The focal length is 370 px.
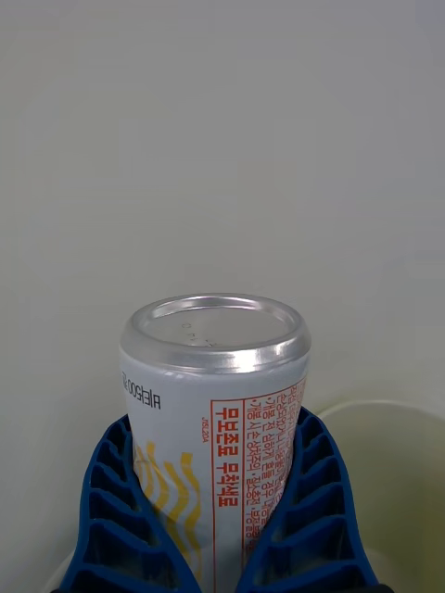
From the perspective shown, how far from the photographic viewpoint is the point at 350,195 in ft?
0.953

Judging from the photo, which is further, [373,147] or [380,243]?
[380,243]

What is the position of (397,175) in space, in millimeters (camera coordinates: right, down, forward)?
(145, -101, 297)

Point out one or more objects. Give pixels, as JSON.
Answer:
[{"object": "drink can", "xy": [216, 408]}]

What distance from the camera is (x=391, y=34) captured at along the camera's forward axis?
0.257 meters

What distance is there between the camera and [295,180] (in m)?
0.265

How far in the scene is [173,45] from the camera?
196mm

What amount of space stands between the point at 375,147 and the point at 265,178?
0.101 meters

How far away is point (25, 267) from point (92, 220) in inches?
1.74

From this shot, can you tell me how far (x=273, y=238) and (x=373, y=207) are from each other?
0.096m

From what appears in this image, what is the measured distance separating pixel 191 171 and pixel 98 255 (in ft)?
0.250

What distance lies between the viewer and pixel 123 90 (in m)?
0.191

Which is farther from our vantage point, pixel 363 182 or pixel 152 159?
pixel 363 182

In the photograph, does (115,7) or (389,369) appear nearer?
(115,7)

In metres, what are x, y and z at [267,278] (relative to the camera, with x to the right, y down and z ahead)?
(0.036, -0.016, 0.283)

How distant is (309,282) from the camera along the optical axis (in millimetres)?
304

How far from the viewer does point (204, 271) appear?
0.837ft

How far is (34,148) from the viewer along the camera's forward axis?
18.0 cm
